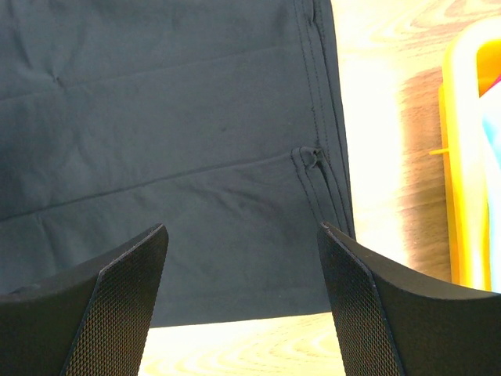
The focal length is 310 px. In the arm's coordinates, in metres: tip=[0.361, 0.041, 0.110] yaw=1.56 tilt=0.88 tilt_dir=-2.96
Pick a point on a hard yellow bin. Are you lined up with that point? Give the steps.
Hard yellow bin: at (472, 60)
Spot straight below the gripper: (271, 213)
Offset right in the image ≈ 0.113 m
Offset up in the image ≈ 0.084 m
Image right, in the arm's axes = (cos(yaw), sin(yaw)) = (cos(1.56), sin(1.56)) = (0.011, 1.000)
Image up, in the arm's axes = (-sin(yaw), cos(yaw)) = (-1.000, 0.011)
Move = offset right · image right + offset up · image up = 0.113 · (0.011, 1.000) + 0.084 · (-1.000, 0.011) = (-0.083, 0.114) m
Goal = tip + move = (0.361, 0.041) + (-0.083, 0.114) = (0.278, 0.155) m
Distance to move = √((-0.083)² + 0.114²) = 0.141 m
Lined up (within 0.02 m)? 0.141 ≥ 0.02, so no
